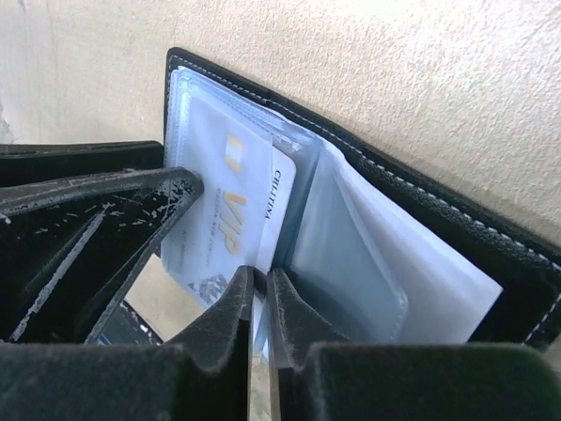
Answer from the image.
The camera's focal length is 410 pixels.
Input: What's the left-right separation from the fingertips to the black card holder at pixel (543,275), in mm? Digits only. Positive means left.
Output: -62
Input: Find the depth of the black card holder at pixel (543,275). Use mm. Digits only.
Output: 88
